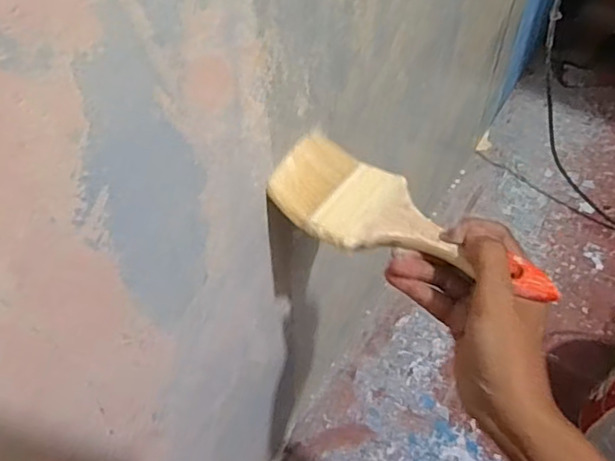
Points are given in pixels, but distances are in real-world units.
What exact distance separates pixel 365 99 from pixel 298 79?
0.451ft

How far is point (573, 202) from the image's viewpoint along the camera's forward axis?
0.998 meters

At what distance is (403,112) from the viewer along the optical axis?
2.007 ft

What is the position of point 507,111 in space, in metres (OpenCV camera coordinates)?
(0.413, -0.245, 1.146)

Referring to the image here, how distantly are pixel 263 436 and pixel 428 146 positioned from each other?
0.433 m

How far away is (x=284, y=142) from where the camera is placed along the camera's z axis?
39.4 centimetres

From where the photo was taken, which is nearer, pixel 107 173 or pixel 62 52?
pixel 62 52

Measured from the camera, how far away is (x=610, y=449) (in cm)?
68.7

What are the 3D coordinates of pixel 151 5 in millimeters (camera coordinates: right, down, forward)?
(-65, -94, 232)

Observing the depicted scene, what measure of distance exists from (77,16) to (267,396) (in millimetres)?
497

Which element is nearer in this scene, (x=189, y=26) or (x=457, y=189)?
(x=189, y=26)

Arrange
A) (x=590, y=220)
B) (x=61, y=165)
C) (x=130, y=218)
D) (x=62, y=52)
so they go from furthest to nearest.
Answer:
(x=590, y=220) > (x=130, y=218) > (x=61, y=165) > (x=62, y=52)

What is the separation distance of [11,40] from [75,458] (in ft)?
0.811

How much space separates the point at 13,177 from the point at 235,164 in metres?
0.154

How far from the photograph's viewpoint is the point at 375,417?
779mm

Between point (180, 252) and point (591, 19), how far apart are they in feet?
3.794

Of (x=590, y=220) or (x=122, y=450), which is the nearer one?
(x=122, y=450)

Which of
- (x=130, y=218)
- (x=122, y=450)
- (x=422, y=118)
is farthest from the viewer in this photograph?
(x=422, y=118)

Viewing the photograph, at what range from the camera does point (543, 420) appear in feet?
1.016

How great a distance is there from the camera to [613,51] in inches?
46.24

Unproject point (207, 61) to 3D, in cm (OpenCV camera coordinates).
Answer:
(-5.0, -8.5, 27.9)

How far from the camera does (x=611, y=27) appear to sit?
3.768ft

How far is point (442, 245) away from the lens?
0.361m
